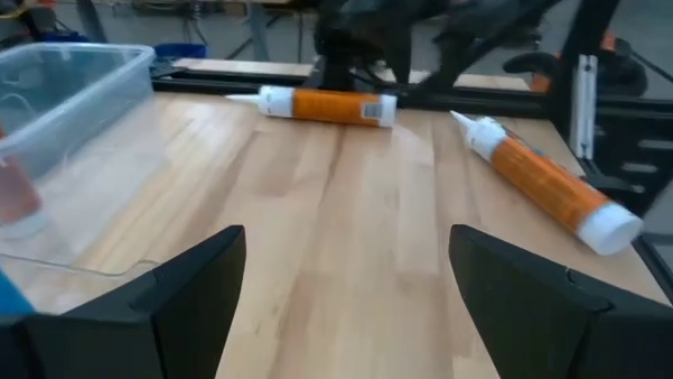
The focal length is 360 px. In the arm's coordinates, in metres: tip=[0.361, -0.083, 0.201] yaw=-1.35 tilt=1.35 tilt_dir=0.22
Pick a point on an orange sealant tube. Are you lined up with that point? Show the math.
Orange sealant tube: at (595, 218)
Where the gripper would land if lowered straight down: below the image
Error right in the image ≈ 0.266 m
Error up in the image ≈ 0.196 m
Image right, in the arm's axes = (cos(yaw), sin(yaw)) = (cos(-1.35), sin(-1.35)) = (0.219, -0.976)
Image up, in the arm's axes = (-sin(yaw), cos(yaw)) = (0.976, 0.219)
Move = error right · image right + error up · image up = 0.266 · (0.219, -0.976) + 0.196 · (0.976, 0.219) = (0.250, -0.217) m
Goal = tip + move = (0.361, -0.083) + (0.250, -0.217) = (0.611, -0.300) m
Length of the move = √(0.250² + (-0.217)²) = 0.331 m
Lined up (within 0.02 m)? 0.331 ≥ 0.02, so no
